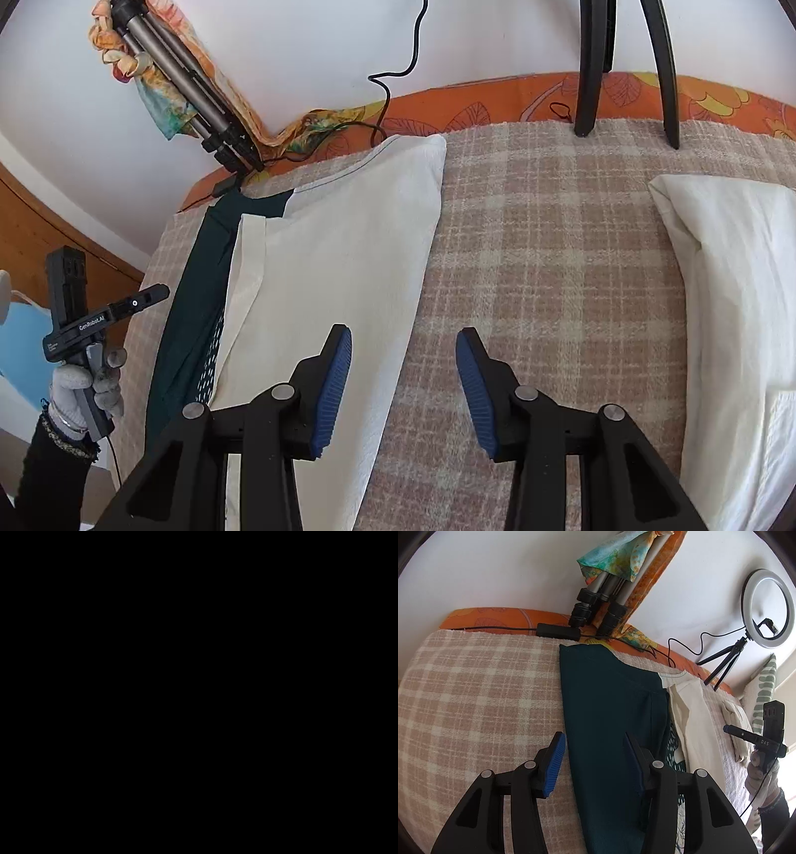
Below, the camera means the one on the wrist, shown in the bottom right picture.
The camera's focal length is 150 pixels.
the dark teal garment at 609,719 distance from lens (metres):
0.16
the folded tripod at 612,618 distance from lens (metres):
0.21
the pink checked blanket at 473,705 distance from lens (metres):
0.12
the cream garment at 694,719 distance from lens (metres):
0.24
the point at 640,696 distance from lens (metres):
0.20
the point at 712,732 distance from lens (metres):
0.25
